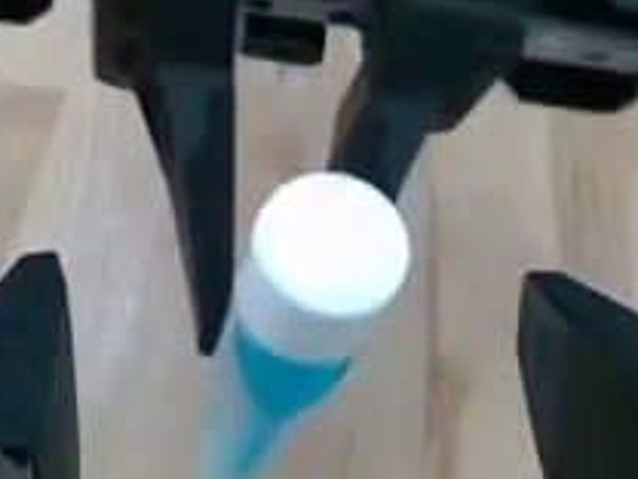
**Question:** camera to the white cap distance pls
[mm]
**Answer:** Maybe 152 millimetres.

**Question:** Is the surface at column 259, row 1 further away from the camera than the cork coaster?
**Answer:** I don't see any cork coaster in this image.

